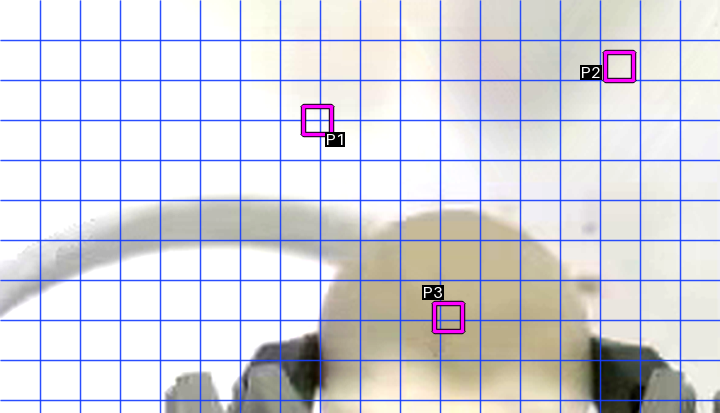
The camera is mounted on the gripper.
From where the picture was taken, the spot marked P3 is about 216 millimetres away.
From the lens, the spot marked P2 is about 439 millimetres away.
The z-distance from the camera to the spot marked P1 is 417 millimetres.
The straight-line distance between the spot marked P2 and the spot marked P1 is 173 millimetres.
